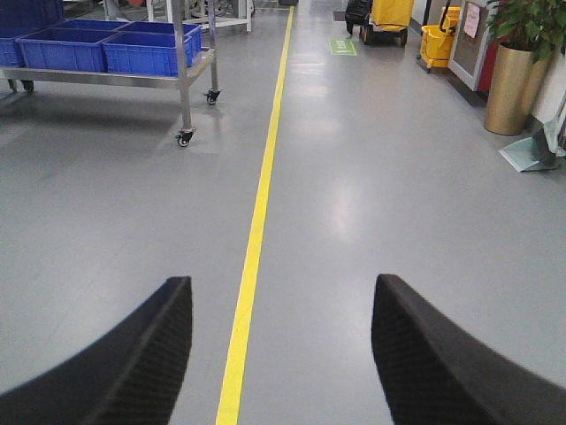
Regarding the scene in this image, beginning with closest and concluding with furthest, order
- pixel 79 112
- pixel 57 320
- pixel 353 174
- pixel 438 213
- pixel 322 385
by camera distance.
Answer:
pixel 322 385 < pixel 57 320 < pixel 438 213 < pixel 353 174 < pixel 79 112

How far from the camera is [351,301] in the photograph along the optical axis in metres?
1.55

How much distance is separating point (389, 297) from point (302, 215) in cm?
190.5

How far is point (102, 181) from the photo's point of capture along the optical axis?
2223mm

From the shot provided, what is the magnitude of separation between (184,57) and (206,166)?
1.947ft

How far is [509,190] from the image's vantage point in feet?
7.46

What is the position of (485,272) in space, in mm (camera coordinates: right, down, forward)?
(794, 288, 1713)

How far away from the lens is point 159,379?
9.0 cm

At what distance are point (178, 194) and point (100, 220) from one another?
374 mm

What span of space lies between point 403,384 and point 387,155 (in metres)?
2.57

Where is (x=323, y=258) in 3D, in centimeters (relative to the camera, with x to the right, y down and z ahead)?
(16.6, 24.1, 175.4)

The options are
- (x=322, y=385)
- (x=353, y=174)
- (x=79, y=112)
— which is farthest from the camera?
(x=79, y=112)

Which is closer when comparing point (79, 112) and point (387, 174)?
point (387, 174)

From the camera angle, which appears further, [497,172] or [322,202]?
[497,172]

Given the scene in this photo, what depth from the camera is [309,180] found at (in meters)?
2.30

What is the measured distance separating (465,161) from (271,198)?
1210mm

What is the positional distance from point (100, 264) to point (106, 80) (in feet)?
4.01

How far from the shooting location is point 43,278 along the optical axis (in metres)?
1.60

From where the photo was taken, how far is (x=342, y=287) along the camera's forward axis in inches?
63.52

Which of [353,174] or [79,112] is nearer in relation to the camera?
[353,174]

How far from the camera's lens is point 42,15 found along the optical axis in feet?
9.01

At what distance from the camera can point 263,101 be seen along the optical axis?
331.0 cm

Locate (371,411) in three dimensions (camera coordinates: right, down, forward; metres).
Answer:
(0.245, 0.580, 1.198)
